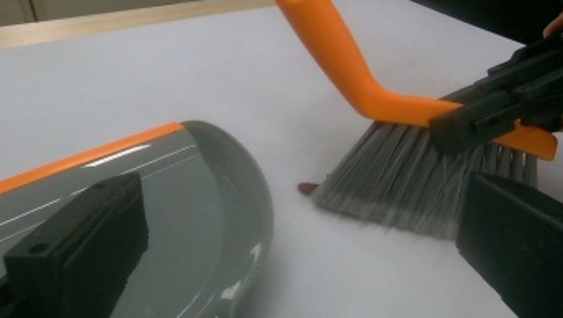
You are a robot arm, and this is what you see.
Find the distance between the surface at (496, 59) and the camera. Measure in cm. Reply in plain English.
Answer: The camera sees the surface at (496, 59) at a depth of 47.2 cm.
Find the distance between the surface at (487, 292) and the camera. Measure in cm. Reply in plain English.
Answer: The camera sees the surface at (487, 292) at a depth of 19.5 cm.
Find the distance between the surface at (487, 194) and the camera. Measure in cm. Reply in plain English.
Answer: The camera sees the surface at (487, 194) at a depth of 8.2 cm.
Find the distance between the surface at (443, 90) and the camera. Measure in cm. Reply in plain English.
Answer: The camera sees the surface at (443, 90) at a depth of 37.7 cm.
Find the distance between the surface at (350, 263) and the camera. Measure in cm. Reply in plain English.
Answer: The camera sees the surface at (350, 263) at a depth of 19.4 cm.
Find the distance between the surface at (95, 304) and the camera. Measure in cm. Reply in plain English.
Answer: The camera sees the surface at (95, 304) at a depth of 6.4 cm.
